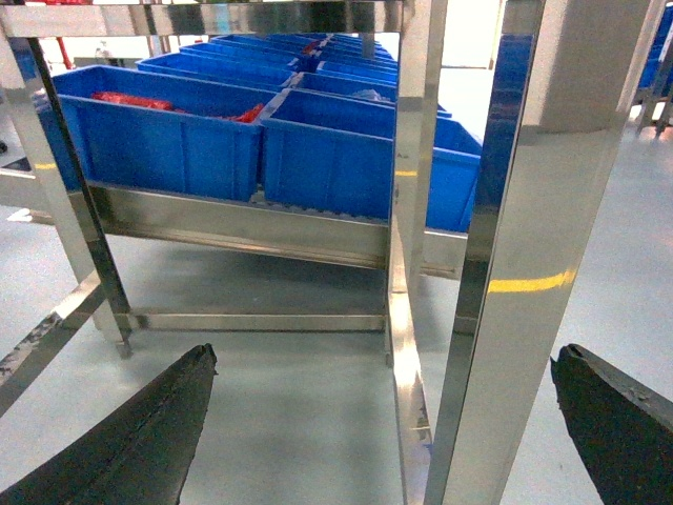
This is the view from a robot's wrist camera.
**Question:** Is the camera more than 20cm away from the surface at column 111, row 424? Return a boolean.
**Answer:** False

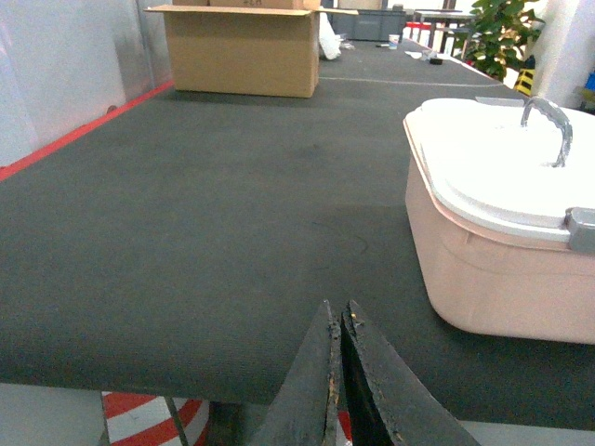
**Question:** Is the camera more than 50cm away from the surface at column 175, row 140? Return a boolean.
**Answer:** True

